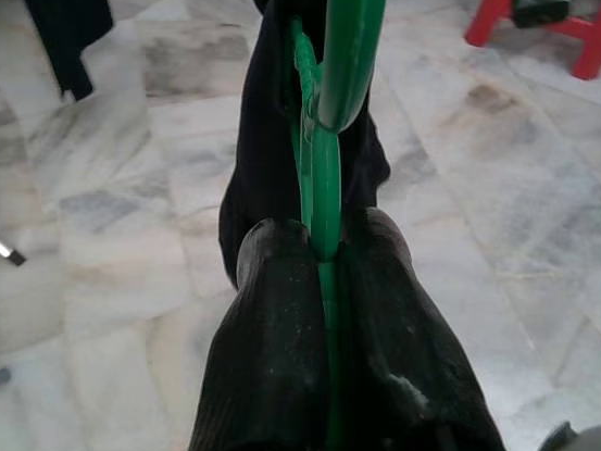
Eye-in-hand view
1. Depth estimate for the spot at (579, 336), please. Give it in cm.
85.3 cm
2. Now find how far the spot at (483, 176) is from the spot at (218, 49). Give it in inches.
30.0 in
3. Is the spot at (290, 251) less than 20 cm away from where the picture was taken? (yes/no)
yes
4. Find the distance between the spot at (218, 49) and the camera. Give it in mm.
1197 mm
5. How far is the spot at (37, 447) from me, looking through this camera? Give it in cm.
76.4 cm
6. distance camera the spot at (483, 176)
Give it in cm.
103.1 cm
